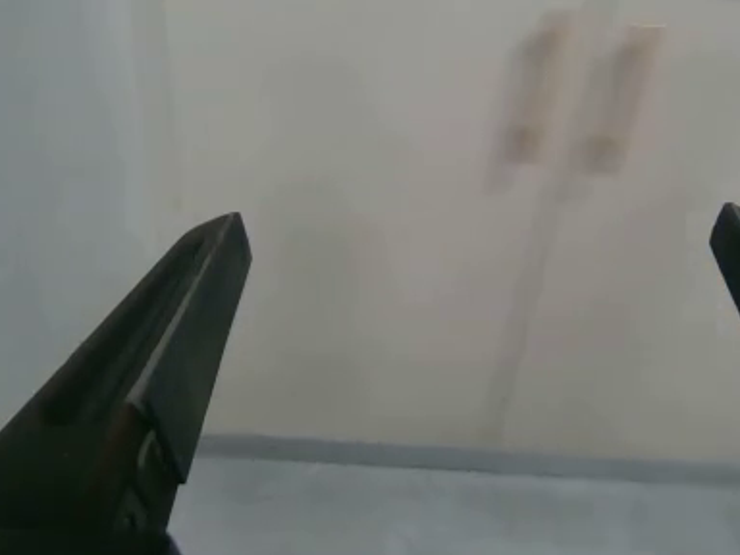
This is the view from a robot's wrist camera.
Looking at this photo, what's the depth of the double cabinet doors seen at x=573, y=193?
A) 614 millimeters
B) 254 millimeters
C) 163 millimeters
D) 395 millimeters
A) 614 millimeters
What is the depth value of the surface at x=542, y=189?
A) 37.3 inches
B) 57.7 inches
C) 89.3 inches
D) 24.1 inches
D) 24.1 inches
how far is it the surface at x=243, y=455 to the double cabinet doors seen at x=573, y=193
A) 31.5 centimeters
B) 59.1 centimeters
B) 59.1 centimeters
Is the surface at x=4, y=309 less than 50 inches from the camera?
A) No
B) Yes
B) Yes
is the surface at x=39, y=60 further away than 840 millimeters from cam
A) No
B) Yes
A) No
